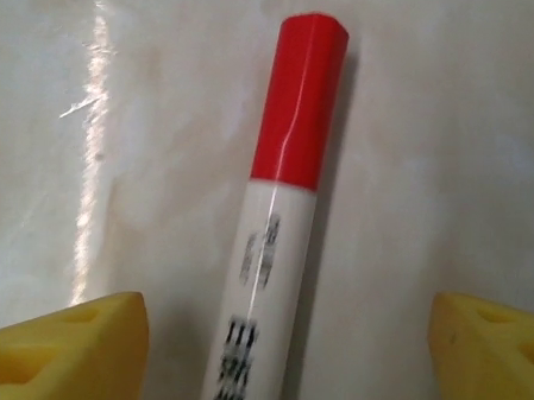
Where does the marker pen at pixel 263,303 sit laterally compared with the fingertips (millimetres)?
left 5 mm
Measure the sideways offset of the red cap at pixel 299,95 from the jaws. (in millimetres)
right 2 mm
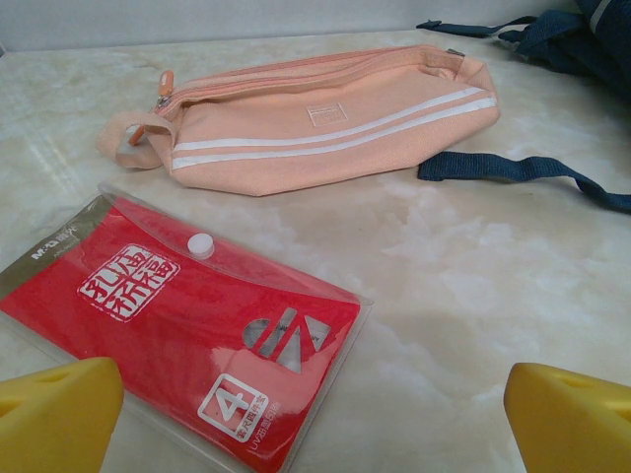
Where does the packet at pixel 187,315 sit laterally compared with the fingertips?
A: left 54 mm B: right 54 mm
A: left 54 mm
Measure the sideways offset of the pencil case at pixel 325,123 from the jaws. (in millimetres)
right 8 mm
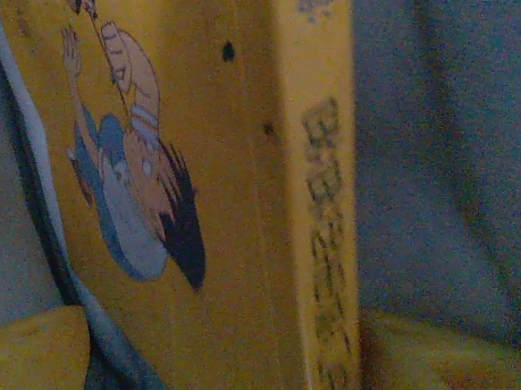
Where does the book at pixel 191,111 sit laterally compared with the fingertips (millimetres)?
left 4 mm
